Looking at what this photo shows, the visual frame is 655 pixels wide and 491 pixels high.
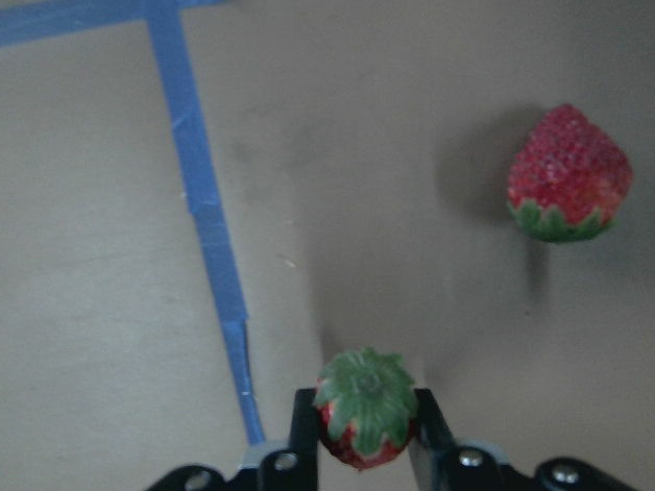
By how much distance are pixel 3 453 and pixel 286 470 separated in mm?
125

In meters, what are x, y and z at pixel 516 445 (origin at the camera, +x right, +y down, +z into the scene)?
(0.069, 0.073, 0.176)

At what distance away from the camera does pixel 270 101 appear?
148 millimetres

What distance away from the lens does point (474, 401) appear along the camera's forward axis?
17.2cm

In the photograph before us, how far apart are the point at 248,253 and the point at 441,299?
66 mm

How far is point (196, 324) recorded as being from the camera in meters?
0.16

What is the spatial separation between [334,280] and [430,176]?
1.80 inches

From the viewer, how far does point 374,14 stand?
143 millimetres

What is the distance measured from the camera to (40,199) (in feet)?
0.50

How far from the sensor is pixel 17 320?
16.1 cm

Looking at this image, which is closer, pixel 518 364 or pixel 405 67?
pixel 405 67

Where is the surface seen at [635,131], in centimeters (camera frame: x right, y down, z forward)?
(9.8, -3.6, 15.4)

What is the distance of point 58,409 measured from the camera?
0.17m

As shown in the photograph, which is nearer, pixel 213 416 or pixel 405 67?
pixel 405 67

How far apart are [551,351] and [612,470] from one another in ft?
0.18

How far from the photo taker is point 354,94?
0.15 meters

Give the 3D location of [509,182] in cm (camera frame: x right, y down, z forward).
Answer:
(5.4, -1.9, 14.5)

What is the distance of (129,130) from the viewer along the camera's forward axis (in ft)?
0.49

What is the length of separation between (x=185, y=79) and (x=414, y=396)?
116mm

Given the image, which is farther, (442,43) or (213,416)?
(213,416)

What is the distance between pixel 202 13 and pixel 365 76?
0.168 ft
